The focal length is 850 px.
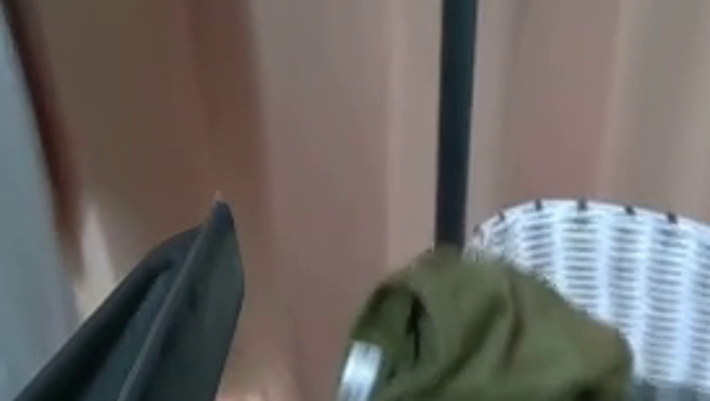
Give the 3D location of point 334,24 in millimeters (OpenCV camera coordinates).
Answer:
(-14, -145, 734)

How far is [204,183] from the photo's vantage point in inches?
32.44

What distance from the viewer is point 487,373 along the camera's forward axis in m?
0.37

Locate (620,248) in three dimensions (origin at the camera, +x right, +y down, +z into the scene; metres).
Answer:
(0.180, 0.032, 0.555)

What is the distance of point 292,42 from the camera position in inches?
29.42

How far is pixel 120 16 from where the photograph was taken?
72.3 cm

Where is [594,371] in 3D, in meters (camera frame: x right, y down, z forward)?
(0.111, 0.079, 0.376)

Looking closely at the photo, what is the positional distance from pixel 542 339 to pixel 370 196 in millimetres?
458

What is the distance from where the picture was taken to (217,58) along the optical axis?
2.475 ft

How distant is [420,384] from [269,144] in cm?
45.8

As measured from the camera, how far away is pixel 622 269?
556mm

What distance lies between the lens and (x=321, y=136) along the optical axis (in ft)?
2.60

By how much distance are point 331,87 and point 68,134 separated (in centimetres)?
22.1

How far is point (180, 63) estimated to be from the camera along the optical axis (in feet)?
2.48

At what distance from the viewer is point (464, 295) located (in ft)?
1.21

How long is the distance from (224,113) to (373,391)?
43.7 centimetres

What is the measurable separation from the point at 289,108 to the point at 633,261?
0.36 metres
